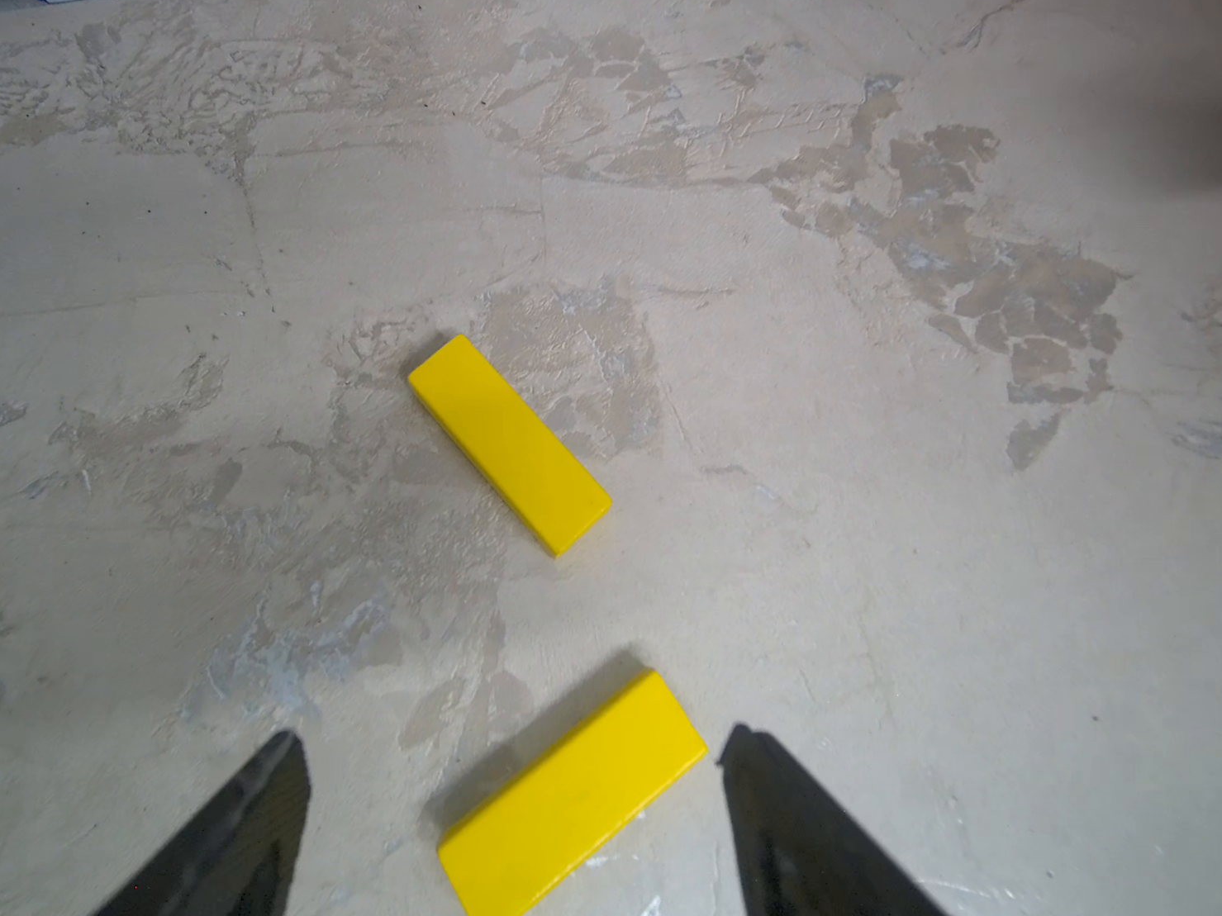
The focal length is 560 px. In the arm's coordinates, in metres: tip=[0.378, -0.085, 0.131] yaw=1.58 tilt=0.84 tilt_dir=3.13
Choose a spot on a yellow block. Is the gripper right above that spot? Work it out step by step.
Yellow block: pixel (573, 799)
Spot straight below the gripper: (526, 717)
Error right in the picture ~ 0.015 m
Error up in the picture ~ -0.022 m
Picture right, in the arm's axes = (cos(yaw), sin(yaw)) = (cos(1.58), sin(1.58)) = (-0.009, 1.000)
Picture up, in the arm's axes = (-sin(yaw), cos(yaw)) = (-1.000, -0.009)
Move = error right * picture right + error up * picture up = 0.015 * (-0.009, 1.000) + (-0.022) * (-1.000, -0.009) = (0.022, 0.015) m
Target = tip + move = (0.378, -0.085) + (0.022, 0.015) = (0.400, -0.070) m
Length of the move = sqrt(0.022**2 + 0.015**2) = 0.027 m
Lined up (within 0.02 m)? 0.027 >= 0.02, so no
